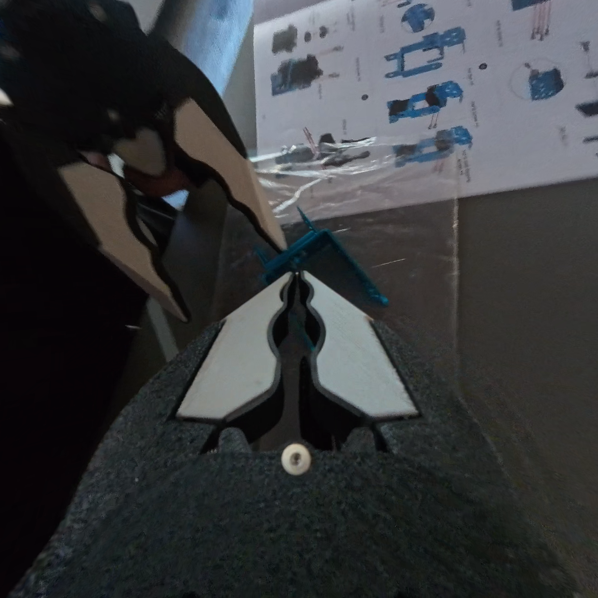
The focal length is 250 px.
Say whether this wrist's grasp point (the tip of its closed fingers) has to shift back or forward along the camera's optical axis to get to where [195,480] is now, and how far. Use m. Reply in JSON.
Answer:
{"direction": "back", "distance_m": 0.104}

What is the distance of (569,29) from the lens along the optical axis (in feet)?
0.577

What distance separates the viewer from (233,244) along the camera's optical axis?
0.210 metres

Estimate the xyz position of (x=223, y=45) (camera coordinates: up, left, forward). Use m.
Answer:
(1.322, 0.393, 1.311)

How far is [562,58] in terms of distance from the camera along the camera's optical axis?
175mm

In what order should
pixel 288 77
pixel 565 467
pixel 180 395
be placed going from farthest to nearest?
pixel 288 77 > pixel 565 467 > pixel 180 395

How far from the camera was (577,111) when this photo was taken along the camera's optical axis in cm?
16.8

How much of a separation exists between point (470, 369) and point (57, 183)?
0.255 m

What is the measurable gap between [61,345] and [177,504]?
0.648 ft

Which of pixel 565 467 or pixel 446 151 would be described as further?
pixel 446 151

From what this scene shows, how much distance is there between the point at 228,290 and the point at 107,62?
141 millimetres

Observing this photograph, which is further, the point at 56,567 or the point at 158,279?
the point at 158,279

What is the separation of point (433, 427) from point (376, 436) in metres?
0.014

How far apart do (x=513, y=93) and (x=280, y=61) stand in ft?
0.627

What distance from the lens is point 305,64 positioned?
0.733 feet

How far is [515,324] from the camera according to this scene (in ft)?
0.508

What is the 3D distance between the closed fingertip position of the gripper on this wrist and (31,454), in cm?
21.4

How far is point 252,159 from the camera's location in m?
0.220

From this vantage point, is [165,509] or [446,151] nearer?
[165,509]

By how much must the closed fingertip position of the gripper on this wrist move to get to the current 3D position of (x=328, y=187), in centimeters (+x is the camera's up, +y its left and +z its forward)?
(7.4, -2.4, 4.7)

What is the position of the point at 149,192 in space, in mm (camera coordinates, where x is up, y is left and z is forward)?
(79, 112, 188)

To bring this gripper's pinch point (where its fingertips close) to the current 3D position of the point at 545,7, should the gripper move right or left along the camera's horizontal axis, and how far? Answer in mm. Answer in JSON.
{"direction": "right", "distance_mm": 179}

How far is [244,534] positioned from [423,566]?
0.093 ft

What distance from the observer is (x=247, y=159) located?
0.502ft

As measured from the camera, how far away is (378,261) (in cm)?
18.1

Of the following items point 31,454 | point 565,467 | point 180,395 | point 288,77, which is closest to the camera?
point 180,395

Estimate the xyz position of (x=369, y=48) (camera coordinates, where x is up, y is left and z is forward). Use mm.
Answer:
(210, -59, 210)
